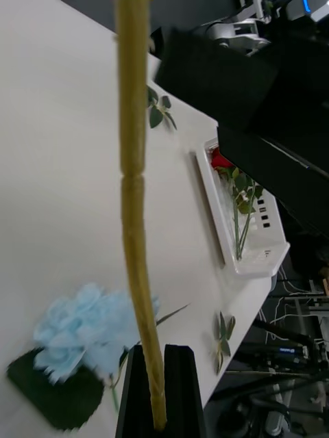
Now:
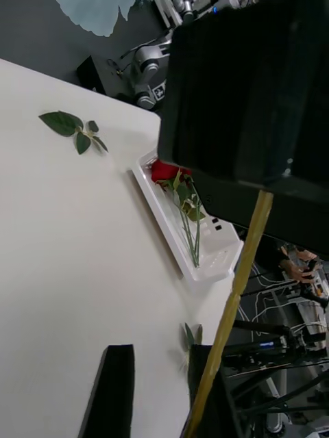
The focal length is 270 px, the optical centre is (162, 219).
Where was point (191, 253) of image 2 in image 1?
[236, 245]
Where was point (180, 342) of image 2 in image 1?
[213, 329]
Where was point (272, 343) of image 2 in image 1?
[293, 350]
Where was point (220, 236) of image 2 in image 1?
[266, 234]
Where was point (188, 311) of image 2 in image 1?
[224, 300]
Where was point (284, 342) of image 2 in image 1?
[305, 352]
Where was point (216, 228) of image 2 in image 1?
[264, 225]
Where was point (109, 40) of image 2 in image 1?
[180, 13]
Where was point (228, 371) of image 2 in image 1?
[241, 367]
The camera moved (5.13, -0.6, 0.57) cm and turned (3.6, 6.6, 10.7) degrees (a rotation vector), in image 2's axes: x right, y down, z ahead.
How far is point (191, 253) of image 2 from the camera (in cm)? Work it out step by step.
In image 1: (236, 245)
Lens distortion: small
Without the rotation = (236, 245) rotated by (-3.6, -6.6, -10.7) degrees = (209, 250)
Shift in x = 209 - 191 = 18 px
Pixels from centre = 209 - 162 = 47 px
Depth = (focal length * move right - pixels from centre * move ahead) / shift = (270 * 5.13 - 47 * 0.57) / 18 = (1385.1 - 26.79) / 18 = 1358.31 / 18 = 75.5 cm
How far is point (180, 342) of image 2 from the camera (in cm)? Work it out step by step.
In image 1: (213, 329)
Lens distortion: small
Without the rotation = (213, 329) rotated by (-3.6, -6.6, -10.7) degrees = (204, 338)
Shift in x = 204 - 180 = 24 px
Pixels from centre = 204 - 162 = 42 px
Depth = (focal length * move right - pixels from centre * move ahead) / shift = (270 * 5.13 - 42 * 0.57) / 24 = (1385.1 - 23.94) / 24 = 1361.16 / 24 = 56.7 cm
